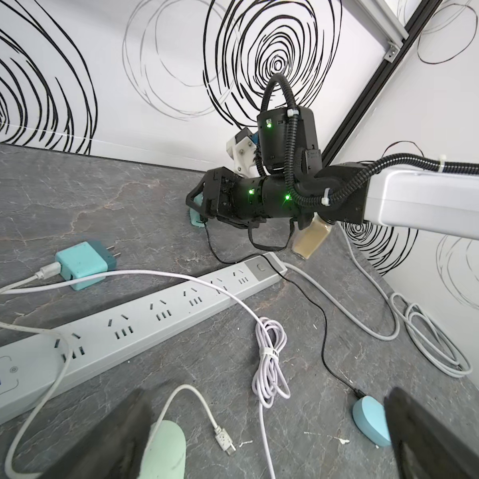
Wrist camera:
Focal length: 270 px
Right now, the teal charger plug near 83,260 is 28.0 cm from the gripper tips.
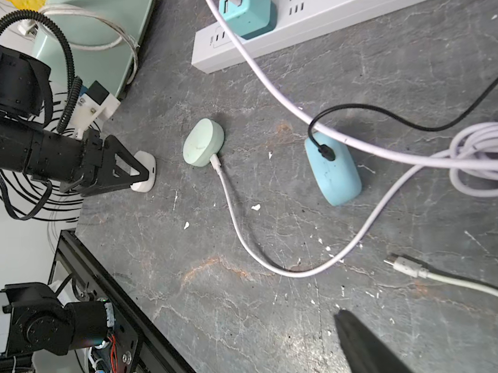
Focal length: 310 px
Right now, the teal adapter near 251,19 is 32.1 cm from the gripper tips.
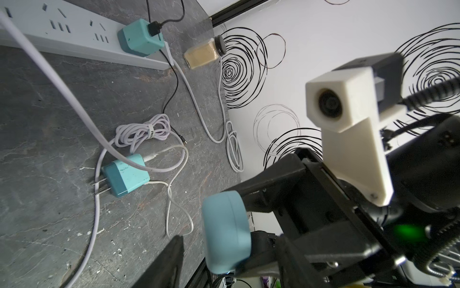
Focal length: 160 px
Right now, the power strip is 25.0 cm from the gripper tips.
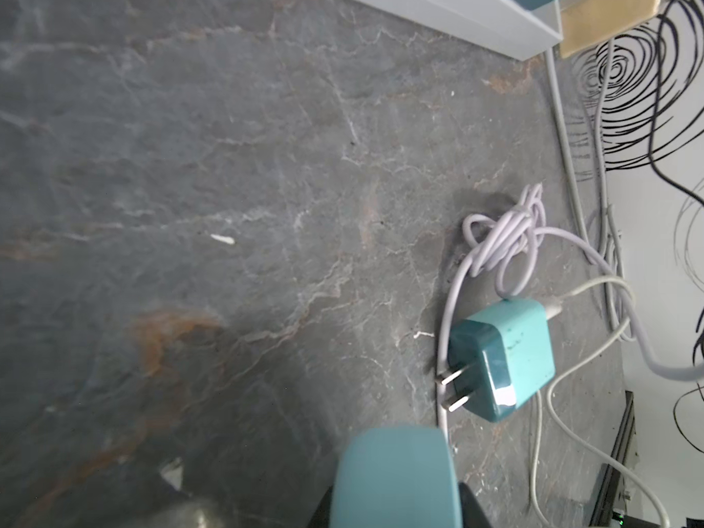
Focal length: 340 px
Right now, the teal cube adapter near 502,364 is 7.6 cm from the gripper tips.
